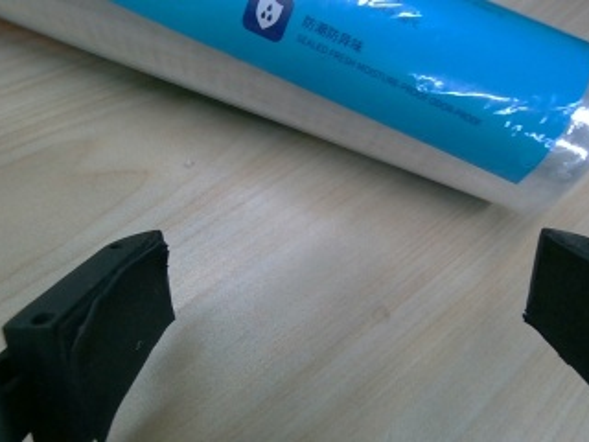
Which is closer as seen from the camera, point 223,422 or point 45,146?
point 223,422

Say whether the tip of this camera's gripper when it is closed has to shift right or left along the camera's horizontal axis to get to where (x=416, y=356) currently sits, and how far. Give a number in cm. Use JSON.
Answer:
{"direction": "right", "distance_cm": 2.5}

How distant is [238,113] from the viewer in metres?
0.154

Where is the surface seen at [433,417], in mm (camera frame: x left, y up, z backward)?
(-43, -60, -120)

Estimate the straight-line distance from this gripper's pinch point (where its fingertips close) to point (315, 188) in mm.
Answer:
38

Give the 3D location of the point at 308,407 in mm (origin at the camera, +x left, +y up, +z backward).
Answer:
(-4, -55, -116)

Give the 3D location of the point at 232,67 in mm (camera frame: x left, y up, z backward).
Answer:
(20, 50, -130)

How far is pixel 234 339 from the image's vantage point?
121mm

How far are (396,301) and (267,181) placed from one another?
6.1cm

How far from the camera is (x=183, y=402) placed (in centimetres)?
11.3

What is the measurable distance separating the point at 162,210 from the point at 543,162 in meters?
0.126

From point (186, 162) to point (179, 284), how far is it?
0.143ft

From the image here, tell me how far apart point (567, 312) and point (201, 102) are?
0.440 feet

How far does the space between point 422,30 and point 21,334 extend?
0.399ft

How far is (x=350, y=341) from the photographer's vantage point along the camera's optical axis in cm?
12.6

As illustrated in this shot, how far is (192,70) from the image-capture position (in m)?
0.136

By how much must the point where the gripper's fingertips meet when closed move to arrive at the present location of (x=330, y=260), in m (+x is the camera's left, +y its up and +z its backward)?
(0.002, -0.006, -0.022)

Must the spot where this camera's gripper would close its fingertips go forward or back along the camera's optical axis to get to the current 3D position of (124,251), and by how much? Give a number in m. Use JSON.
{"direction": "back", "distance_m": 0.034}

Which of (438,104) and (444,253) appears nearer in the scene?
(438,104)

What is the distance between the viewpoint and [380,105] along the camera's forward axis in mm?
126

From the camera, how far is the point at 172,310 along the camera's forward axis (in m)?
0.095

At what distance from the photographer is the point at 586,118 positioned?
0.121m

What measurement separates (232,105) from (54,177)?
67 millimetres

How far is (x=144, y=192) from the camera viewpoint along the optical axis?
136 millimetres
